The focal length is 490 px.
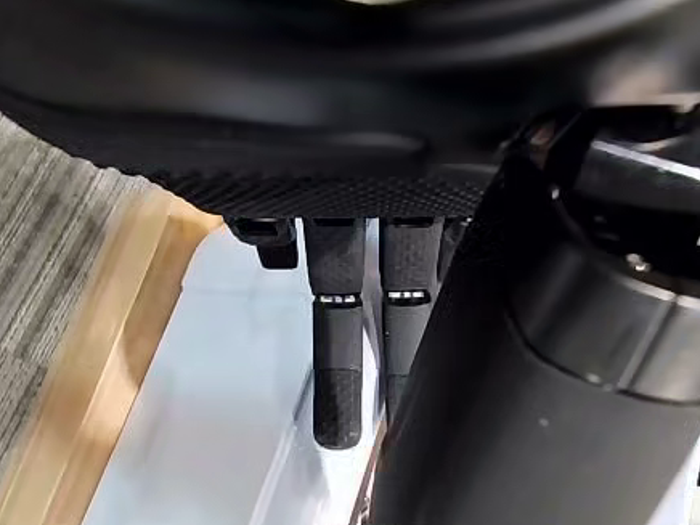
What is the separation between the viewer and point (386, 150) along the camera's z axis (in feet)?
0.20

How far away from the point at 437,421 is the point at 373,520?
0.04 m

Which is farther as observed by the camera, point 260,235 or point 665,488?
point 260,235

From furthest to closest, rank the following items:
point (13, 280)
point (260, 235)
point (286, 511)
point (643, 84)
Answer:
point (13, 280), point (286, 511), point (260, 235), point (643, 84)

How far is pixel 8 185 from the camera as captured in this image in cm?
52.1

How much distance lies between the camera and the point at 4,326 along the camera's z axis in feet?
1.67

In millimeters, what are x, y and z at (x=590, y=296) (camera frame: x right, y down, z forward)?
(25, 4, 50)

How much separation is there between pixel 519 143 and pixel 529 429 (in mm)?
35

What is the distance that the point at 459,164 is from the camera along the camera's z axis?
2.47 inches

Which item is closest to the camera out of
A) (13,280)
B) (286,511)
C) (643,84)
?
(643,84)

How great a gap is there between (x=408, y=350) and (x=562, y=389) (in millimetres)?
99

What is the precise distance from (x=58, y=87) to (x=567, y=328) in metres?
0.06

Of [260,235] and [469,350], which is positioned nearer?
[469,350]

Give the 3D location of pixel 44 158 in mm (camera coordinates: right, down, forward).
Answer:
(-319, -106, 540)

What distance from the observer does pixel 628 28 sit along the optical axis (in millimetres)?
46

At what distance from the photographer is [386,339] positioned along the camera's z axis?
15.6 centimetres

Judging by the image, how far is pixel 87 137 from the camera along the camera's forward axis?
66 millimetres

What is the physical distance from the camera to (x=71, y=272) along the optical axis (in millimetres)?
549

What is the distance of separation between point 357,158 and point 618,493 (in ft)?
0.18

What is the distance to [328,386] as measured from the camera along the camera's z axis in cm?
15.5

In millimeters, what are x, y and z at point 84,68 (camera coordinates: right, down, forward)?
(-28, -21, 56)

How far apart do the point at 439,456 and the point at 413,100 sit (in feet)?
0.16
